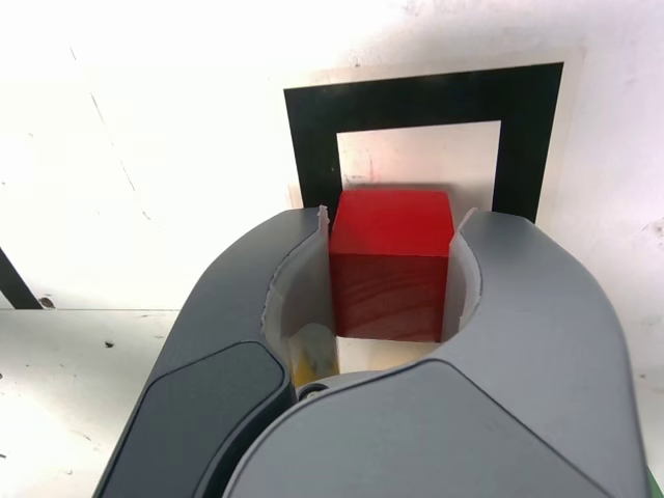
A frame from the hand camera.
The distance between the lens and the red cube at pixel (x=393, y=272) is 12.2 centimetres.
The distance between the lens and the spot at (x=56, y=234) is 20.6 centimetres.
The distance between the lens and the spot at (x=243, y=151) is 16.8 centimetres.
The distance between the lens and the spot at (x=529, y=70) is 13.8 centimetres.
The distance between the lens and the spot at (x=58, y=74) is 15.9 centimetres.
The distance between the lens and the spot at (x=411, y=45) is 13.8 centimetres.
